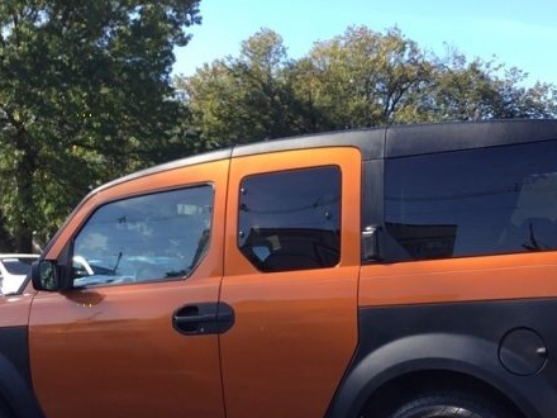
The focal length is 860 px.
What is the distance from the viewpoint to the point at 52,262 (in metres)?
4.85

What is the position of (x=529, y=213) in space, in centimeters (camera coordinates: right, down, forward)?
(111, 2, 375)

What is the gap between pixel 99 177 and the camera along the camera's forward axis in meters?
28.0

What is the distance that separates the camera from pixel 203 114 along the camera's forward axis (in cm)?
3662

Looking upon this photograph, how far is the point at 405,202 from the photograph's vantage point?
3.98m

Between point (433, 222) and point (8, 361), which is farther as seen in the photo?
point (8, 361)

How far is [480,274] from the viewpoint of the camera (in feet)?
12.1

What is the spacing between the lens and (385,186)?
159 inches

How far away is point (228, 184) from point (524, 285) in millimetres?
1613

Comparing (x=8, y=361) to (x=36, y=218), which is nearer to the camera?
(x=8, y=361)

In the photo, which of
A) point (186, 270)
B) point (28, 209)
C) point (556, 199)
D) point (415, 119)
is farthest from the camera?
point (415, 119)

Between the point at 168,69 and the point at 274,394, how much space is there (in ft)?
83.7

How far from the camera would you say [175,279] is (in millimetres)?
4456

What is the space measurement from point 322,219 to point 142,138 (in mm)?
24393

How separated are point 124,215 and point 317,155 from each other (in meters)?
1.22

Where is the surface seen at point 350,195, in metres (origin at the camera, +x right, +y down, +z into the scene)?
(0.34, -0.06, 4.08)

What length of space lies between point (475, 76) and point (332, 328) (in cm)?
4063

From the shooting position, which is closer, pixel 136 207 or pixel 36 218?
pixel 136 207

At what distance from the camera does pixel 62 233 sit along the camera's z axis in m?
4.99

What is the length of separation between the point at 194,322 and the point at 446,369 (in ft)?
4.25

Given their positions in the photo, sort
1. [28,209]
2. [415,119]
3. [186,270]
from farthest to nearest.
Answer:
[415,119], [28,209], [186,270]

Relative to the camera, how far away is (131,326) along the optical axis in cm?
444

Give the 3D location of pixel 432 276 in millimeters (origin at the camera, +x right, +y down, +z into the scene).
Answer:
(685, 301, 3789)
